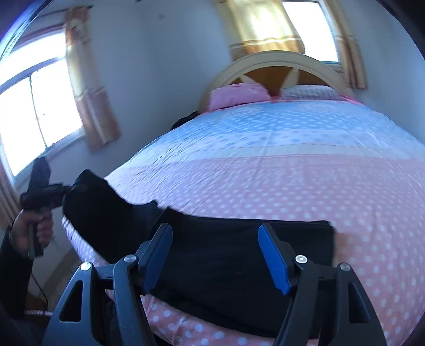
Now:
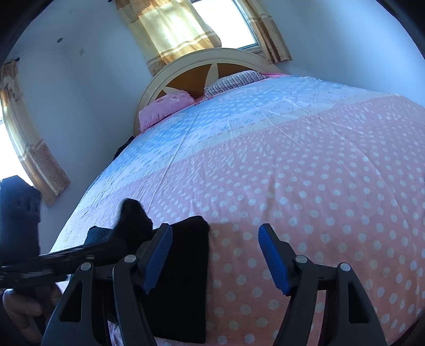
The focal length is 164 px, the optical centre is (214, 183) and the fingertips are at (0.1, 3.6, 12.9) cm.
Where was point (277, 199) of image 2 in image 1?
[380, 227]
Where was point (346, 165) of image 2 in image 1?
[418, 216]
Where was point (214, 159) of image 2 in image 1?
[317, 169]
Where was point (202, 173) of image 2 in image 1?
[306, 178]
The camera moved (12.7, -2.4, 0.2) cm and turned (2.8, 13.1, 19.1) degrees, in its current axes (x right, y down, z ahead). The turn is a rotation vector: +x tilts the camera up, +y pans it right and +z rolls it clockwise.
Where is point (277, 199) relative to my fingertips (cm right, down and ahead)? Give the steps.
Match in image 1: (380, 227)
Lens distortion: too large to triangulate
Depth by eye ≈ 18.1 cm
Right of the camera ≈ 7.4 cm
Down from the camera ≈ 1.9 cm
From the fingertips = (right, down, depth) − fingertips = (7.4, 1.9, 18.1) − (0.1, 3.6, 12.9) = (7.3, -1.7, 5.2) cm
Between the fingers? no
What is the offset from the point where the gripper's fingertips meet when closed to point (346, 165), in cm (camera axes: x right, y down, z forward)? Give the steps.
Match in image 1: (418, 216)
Lens distortion: too large to triangulate
Depth by eye ≈ 15.5 cm
Right of the camera ≈ 16.7 cm
Down from the camera ≈ -2.2 cm
From the fingertips = (right, down, depth) − fingertips = (16.7, -2.2, 15.5) − (0.1, 3.6, 12.9) = (16.6, -5.8, 2.6) cm
Between the fingers? no
